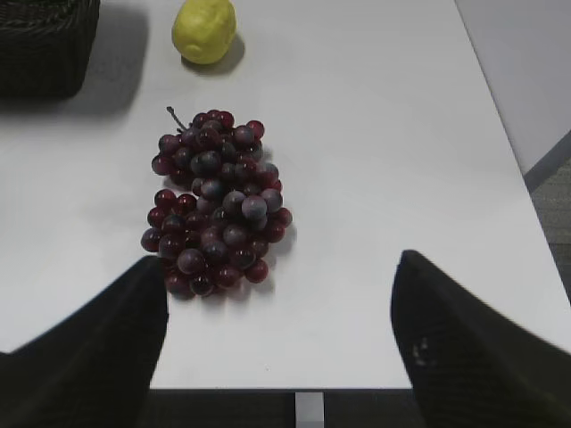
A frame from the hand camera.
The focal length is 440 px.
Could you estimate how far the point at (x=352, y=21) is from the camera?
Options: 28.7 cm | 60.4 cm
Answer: 60.4 cm
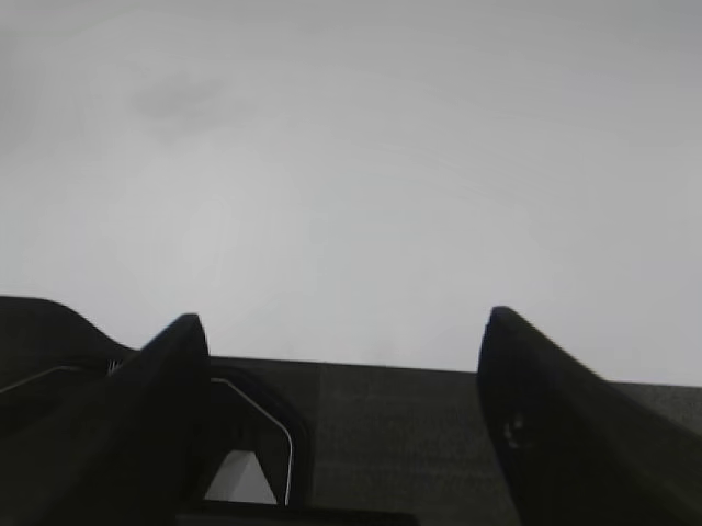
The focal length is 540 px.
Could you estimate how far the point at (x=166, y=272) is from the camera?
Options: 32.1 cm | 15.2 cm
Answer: 32.1 cm
